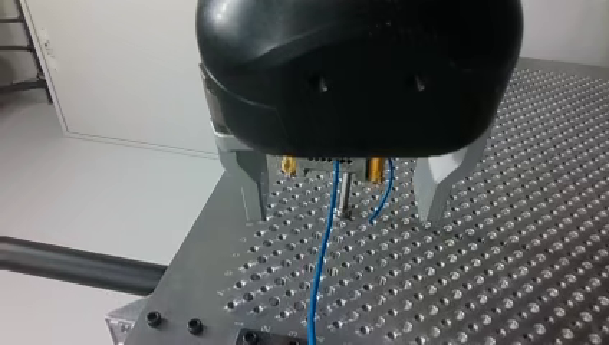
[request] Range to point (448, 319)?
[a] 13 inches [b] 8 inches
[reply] a
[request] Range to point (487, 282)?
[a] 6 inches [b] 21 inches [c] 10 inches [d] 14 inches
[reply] d
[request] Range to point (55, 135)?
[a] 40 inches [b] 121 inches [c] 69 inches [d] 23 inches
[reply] c
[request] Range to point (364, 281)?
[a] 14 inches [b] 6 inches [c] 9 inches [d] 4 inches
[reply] a
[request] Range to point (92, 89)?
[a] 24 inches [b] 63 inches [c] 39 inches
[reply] b
